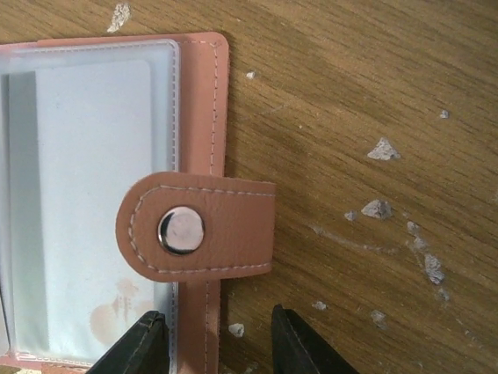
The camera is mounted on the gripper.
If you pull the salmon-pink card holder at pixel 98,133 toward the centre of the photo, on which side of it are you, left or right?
Right.

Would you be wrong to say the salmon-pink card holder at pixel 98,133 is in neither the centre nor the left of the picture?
Yes.

